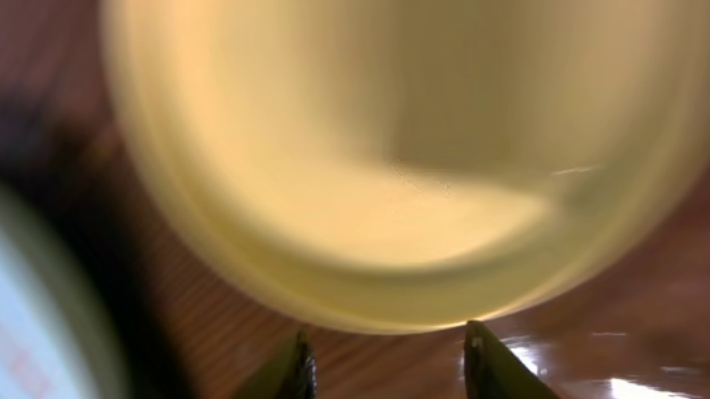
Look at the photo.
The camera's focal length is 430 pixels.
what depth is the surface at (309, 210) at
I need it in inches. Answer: ~6.5 inches
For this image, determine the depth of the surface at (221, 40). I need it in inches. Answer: ~6.5 inches
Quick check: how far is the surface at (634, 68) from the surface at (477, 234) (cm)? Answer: ~6.7 centimeters
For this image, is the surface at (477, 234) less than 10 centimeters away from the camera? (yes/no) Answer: no
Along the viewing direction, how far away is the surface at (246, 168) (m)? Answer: ~0.172 meters
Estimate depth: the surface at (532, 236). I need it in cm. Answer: ~13.7 centimeters
